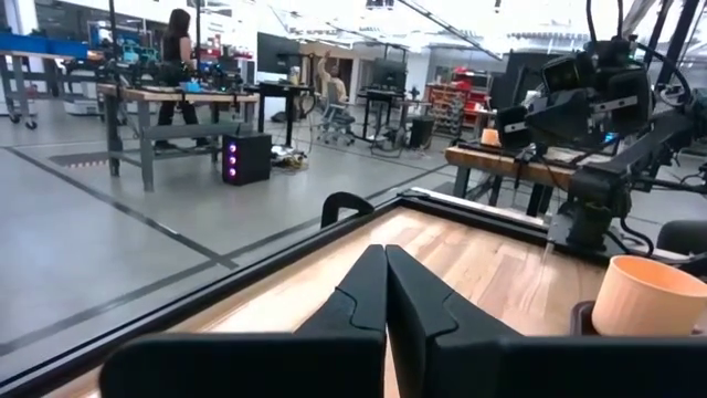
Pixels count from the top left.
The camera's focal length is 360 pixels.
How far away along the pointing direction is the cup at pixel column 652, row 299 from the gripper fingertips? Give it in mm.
209 millimetres.
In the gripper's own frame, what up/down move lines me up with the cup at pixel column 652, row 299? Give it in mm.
Down: 159 millimetres.
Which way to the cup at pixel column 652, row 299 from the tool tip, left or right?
Right.
